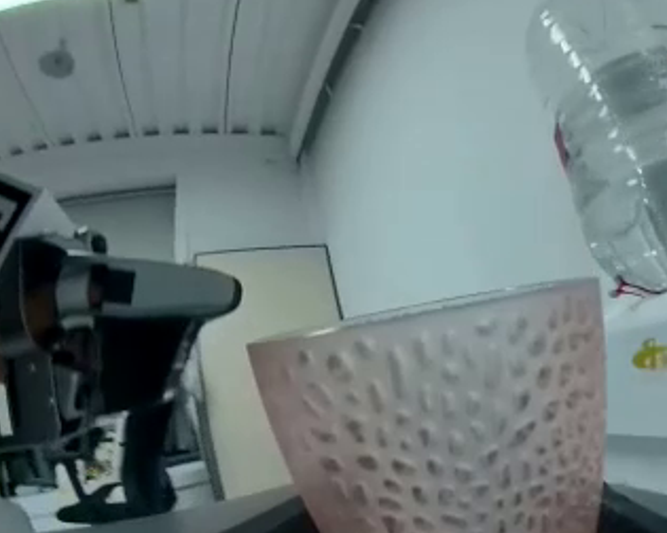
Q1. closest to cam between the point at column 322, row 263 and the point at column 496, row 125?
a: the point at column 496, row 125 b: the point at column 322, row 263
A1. a: the point at column 496, row 125

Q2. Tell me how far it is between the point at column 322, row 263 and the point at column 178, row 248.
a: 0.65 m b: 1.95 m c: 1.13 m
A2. c: 1.13 m

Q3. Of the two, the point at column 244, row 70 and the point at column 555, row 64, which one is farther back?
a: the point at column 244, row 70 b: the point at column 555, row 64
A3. a: the point at column 244, row 70

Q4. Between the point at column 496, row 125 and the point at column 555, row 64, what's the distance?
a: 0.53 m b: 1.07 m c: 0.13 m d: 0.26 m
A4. a: 0.53 m

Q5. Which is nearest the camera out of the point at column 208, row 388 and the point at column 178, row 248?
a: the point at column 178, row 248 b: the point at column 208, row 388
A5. b: the point at column 208, row 388

